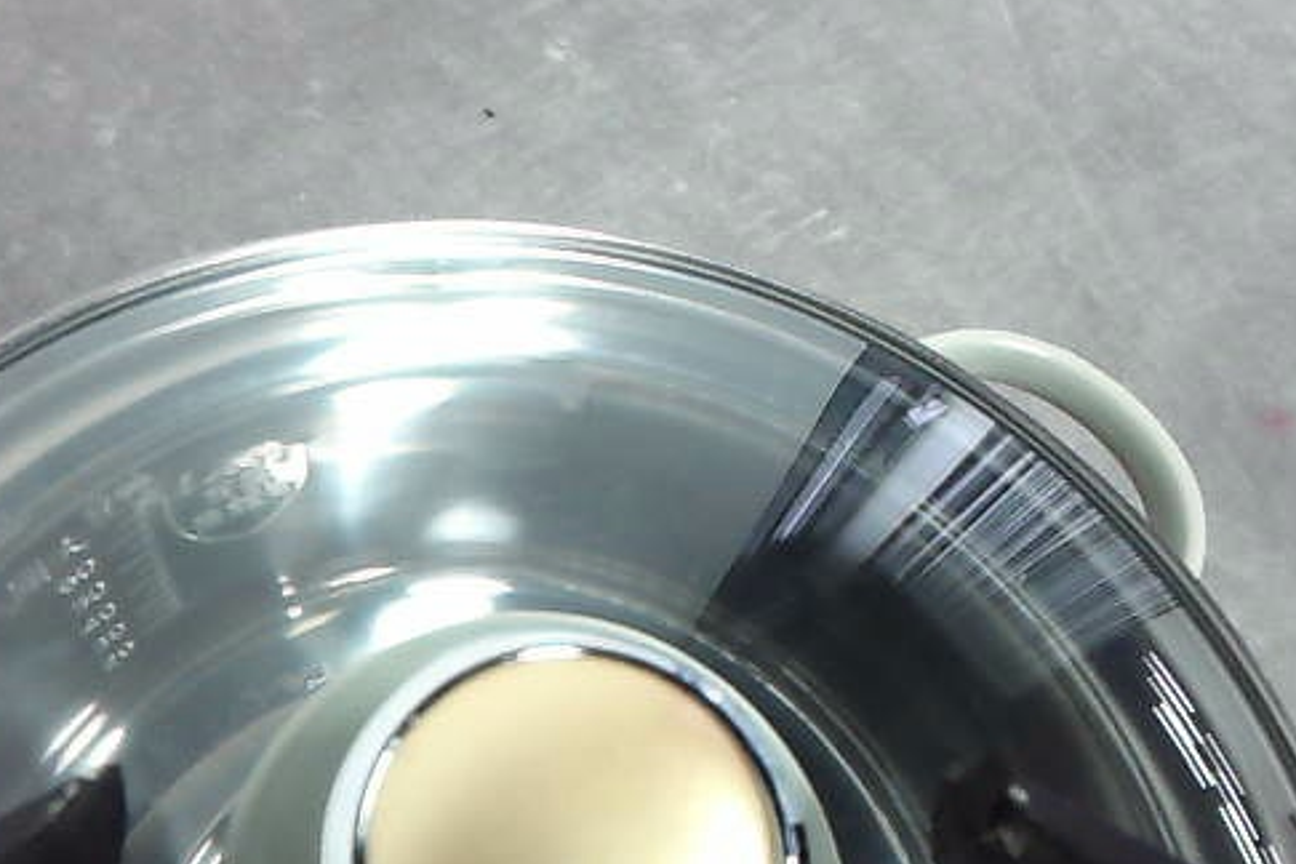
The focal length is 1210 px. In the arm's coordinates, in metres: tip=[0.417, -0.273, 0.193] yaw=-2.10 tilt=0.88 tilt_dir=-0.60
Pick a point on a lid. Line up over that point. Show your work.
Lid: at (289, 460)
Where the gripper would land: (536, 800)
Gap right in the image ≈ -0.039 m
Gap up in the image ≈ 0.079 m
Image right, in the arm's axes = (cos(yaw), sin(yaw)) = (cos(-2.10), sin(-2.10)) = (-0.505, -0.863)
Image up, in the arm's axes = (-sin(yaw), cos(yaw)) = (0.863, -0.505)
Move = gap right × image right + gap up × image up = -0.039 × (-0.505, -0.863) + 0.079 × (0.863, -0.505) = (0.088, -0.006) m
Goal = tip + move = (0.417, -0.273) + (0.088, -0.006) = (0.505, -0.279) m
Length of the move = √(0.088² + (-0.006)²) = 0.088 m
Lined up already (within 0.02 m)? 0.088 ≥ 0.02, so no
